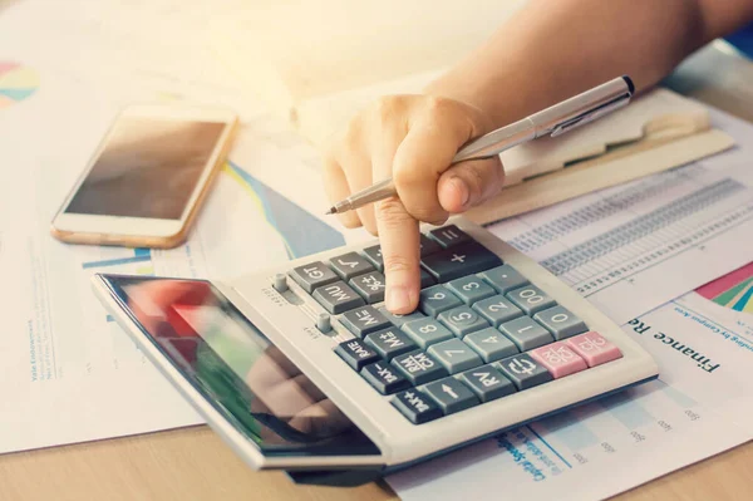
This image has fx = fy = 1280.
Distance of point (244, 323) from the lens? [cm] Round it. Number only. 43
How far does the pen clip lie from the point of view of this shot? [cm] Round it. Number only. 48
How far away does the smartphone sit from the point where this was shot? [cm] Round it. Number only. 53
Can you estimate how far the calculator keypad @ (451, 328) is from the silver pen @ (520, 132)? [cm] Round it. Number only. 9
Is the gap between the camera and the calculator keypad @ (451, 328) smaller than 90 centimetres? yes
How far away from the viewer does the calculator sit? [cm] Round it. Number only. 41
What distance is the silver pen from the camera at? [cm] Round it. Number only. 47
